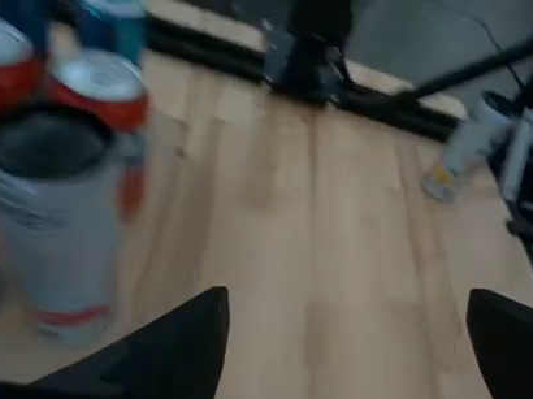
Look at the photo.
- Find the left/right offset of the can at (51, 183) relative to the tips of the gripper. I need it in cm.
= left: 12.5
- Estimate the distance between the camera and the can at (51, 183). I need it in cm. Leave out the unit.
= 17.8
